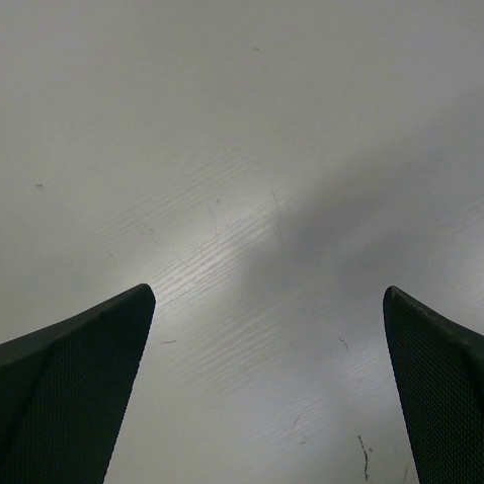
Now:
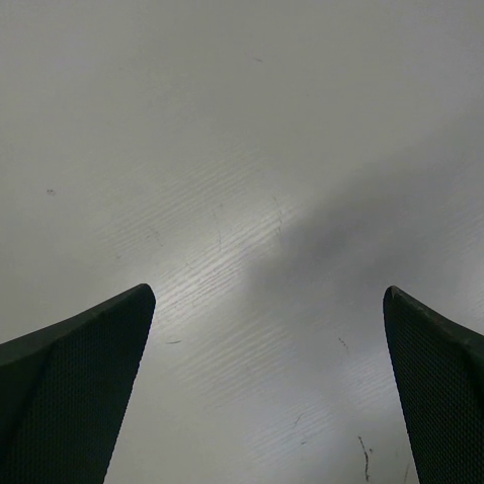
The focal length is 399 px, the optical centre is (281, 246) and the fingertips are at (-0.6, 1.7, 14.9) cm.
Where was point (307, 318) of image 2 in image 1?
[306, 316]
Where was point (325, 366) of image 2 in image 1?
[324, 365]
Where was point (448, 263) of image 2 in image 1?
[449, 259]
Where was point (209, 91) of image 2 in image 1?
[205, 80]
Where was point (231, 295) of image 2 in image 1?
[228, 293]
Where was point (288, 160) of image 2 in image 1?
[286, 153]
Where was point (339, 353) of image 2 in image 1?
[339, 353]
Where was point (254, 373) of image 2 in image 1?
[252, 372]
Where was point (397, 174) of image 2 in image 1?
[396, 166]
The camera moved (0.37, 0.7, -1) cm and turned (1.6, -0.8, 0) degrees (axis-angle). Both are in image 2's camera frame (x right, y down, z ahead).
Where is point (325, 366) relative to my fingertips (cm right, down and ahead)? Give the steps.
In image 1: (324, 365)
Lens distortion: small, but the shift is too small to rely on once the turn is undone
Estimated depth ≈ 34.2 cm
Right of the camera = (x - centre x) × depth / focal length = (325 - 281) × 34.2 / 399 = 3.8 cm
Down from the camera = (y - centre y) × depth / focal length = (366 - 246) × 34.2 / 399 = 10.3 cm
Offset = (right, down, depth) - fingertips = (3.8, 10.3, 34.2) - (-0.6, 1.7, 14.9) = (4.4, 8.6, 19.3) cm
Between the fingers? no
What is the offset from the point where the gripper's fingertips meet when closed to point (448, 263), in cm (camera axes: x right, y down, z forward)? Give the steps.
In image 1: (449, 259)
Lens distortion: small
Without the rotation = (449, 259) rotated by (-1.6, 0.8, 0) degrees = (456, 270)
Disparity in x = 456 - 448 = 8 px, too small to triangulate
Estimated depth ≈ 33.9 cm
Right of the camera = (x - centre x) × depth / focal length = (448 - 281) × 33.9 / 399 = 14.2 cm
Down from the camera = (y - centre y) × depth / focal length = (263 - 246) × 33.9 / 399 = 1.4 cm
Offset = (right, down, depth) - fingertips = (14.2, 1.4, 33.9) - (-0.6, 1.7, 14.9) = (14.8, -0.3, 19.0) cm
Between the fingers? no
